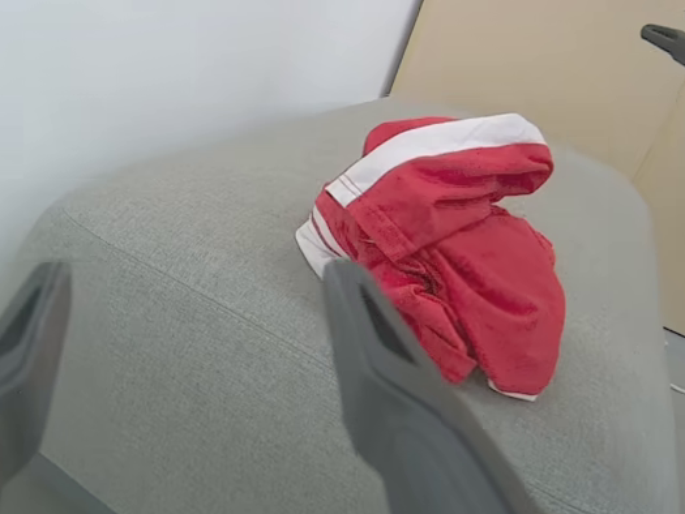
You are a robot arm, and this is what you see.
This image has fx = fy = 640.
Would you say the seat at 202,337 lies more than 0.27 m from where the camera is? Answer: Yes.
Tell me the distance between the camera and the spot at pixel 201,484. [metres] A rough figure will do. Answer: 0.46
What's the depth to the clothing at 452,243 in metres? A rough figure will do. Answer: 0.46
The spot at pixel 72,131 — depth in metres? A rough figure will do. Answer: 0.67
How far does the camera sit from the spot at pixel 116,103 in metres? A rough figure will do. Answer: 0.72
